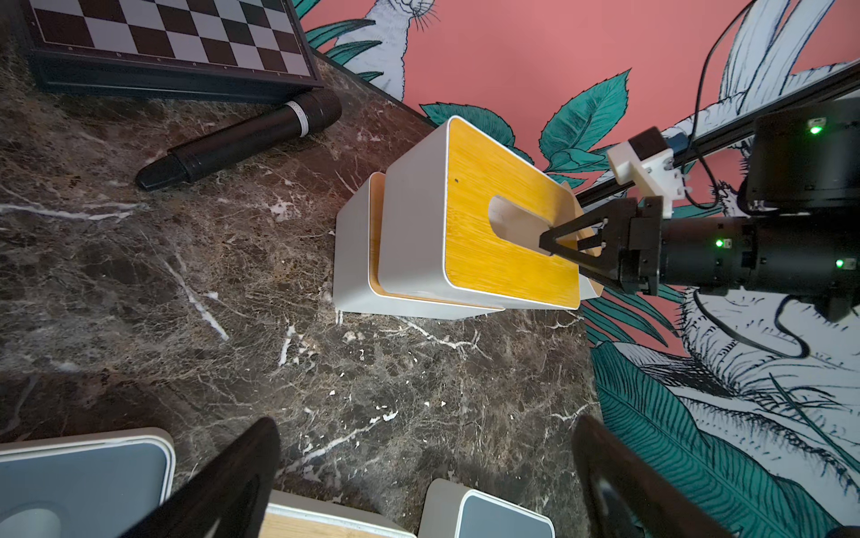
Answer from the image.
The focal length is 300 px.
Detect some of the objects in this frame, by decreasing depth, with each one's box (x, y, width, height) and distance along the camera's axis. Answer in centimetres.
- black microphone: [135, 89, 207, 102], 36.4 cm
- white box: [418, 479, 137, 59], 32.7 cm
- white box: [332, 173, 171, 147], 30.6 cm
- chessboard box: [0, 0, 323, 104], 29.3 cm
- white box: [259, 490, 157, 48], 23.0 cm
- white box: [378, 116, 221, 193], 22.6 cm

